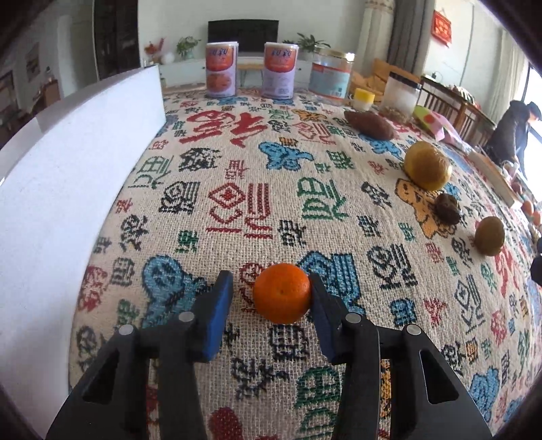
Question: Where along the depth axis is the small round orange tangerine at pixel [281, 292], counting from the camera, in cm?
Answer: 9.8 centimetres.

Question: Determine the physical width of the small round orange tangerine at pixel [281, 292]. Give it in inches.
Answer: 1.2 inches.

